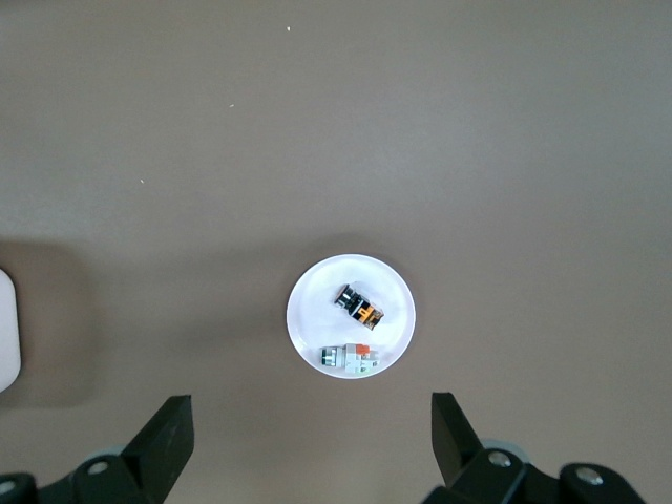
Q: Is the gripper going to be short of the white plate at x=318, y=324 even after moving 100 cm in the direction it points?
A: No.
